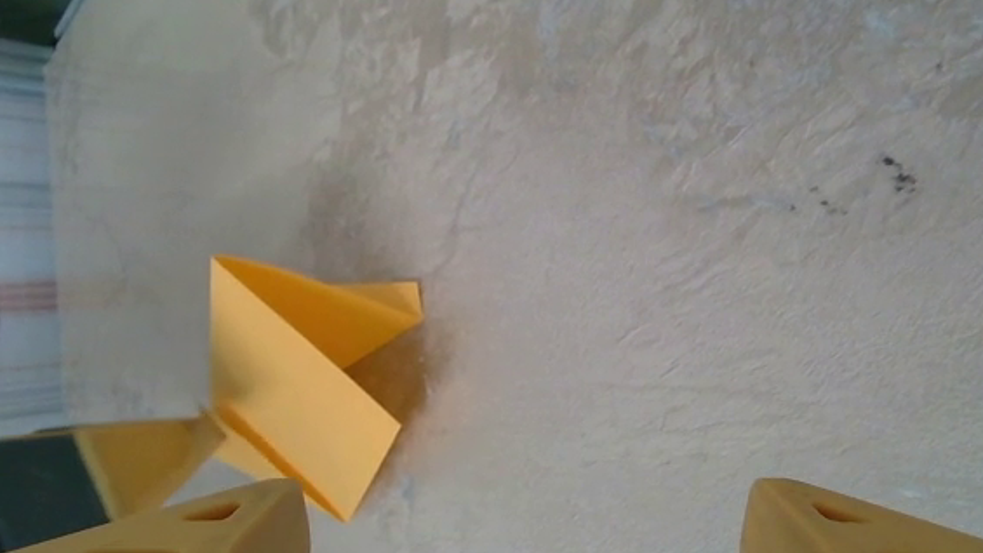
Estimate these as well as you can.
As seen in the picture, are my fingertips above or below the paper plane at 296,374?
Below
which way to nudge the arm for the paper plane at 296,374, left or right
Left
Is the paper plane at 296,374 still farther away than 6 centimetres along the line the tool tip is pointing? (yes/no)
Yes
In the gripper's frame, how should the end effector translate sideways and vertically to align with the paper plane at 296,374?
Left: 9.2 centimetres, down: 8.9 centimetres
